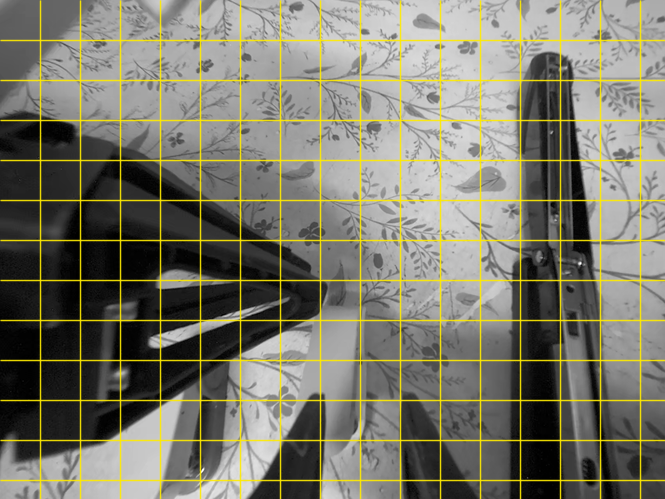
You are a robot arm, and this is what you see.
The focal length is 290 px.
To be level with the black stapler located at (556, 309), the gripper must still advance 0.046 m.
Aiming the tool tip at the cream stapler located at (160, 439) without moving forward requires 0.087 m left and 0.039 m down.
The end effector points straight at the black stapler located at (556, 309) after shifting 0.094 m right and 0.002 m up.
